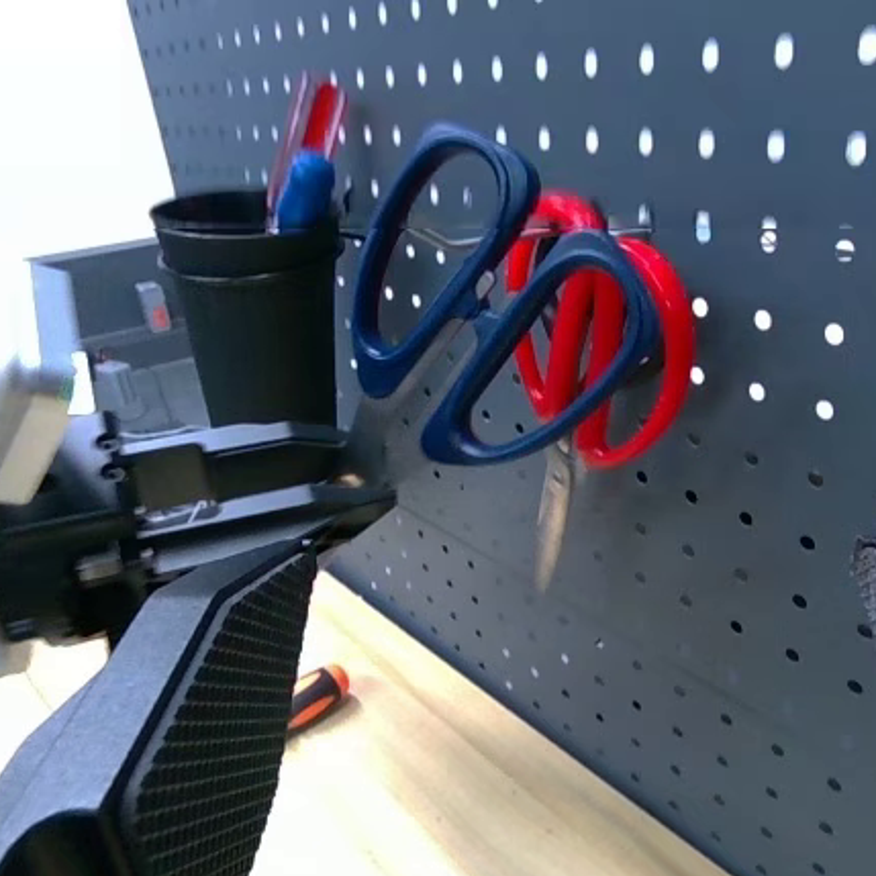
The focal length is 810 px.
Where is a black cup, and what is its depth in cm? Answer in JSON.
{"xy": [256, 290], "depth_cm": 31.8}
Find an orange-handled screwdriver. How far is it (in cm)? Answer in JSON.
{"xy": [323, 685], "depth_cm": 45.4}
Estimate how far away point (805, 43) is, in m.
0.192
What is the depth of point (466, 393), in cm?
21.2
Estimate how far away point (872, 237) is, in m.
0.197
